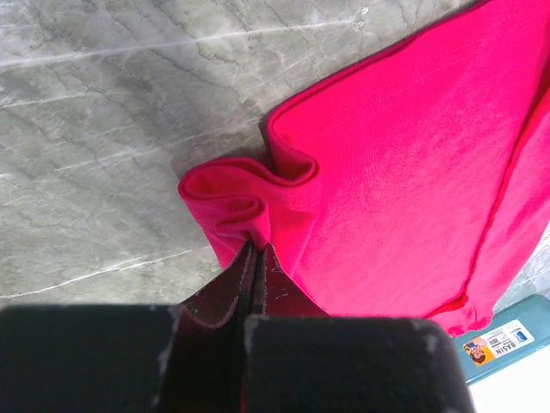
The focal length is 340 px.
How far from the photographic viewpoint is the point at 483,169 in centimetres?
23.0

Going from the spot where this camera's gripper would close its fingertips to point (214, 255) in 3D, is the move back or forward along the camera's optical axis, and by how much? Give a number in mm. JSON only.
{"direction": "forward", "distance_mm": 41}

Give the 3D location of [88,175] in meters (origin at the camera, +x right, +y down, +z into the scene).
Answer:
(-0.070, -0.013, 0.125)

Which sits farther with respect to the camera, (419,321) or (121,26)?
(121,26)

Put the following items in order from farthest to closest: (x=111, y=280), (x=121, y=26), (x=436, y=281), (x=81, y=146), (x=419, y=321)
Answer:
1. (x=436, y=281)
2. (x=111, y=280)
3. (x=81, y=146)
4. (x=121, y=26)
5. (x=419, y=321)

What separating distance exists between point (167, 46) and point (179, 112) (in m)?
0.02

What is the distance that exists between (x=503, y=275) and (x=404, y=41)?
403 millimetres

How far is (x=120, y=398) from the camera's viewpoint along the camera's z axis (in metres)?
0.03

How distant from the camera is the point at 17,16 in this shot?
0.09m

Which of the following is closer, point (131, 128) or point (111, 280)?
point (131, 128)

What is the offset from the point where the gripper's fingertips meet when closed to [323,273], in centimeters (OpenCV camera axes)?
(4.3, 3.0, 10.0)

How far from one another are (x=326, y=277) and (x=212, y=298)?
183 mm

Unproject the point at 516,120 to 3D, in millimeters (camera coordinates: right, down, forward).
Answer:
(147, -53, 201)

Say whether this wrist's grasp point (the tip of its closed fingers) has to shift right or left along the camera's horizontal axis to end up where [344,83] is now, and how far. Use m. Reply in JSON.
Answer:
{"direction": "right", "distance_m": 0.034}

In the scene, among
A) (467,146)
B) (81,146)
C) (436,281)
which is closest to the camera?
(81,146)

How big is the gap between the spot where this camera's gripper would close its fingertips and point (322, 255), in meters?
0.09

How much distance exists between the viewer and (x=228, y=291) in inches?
3.53

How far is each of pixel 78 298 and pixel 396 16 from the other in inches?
7.74

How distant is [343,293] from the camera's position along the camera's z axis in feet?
0.96

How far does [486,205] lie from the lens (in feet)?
0.90

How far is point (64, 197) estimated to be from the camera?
5.04 inches

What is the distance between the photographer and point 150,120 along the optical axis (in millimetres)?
119

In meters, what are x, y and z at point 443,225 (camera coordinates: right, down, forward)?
(0.137, 0.014, 0.272)

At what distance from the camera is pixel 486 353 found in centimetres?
68.0

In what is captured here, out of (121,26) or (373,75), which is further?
(373,75)

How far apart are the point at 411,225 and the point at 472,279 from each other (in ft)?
0.70

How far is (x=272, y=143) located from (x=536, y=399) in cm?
103.0
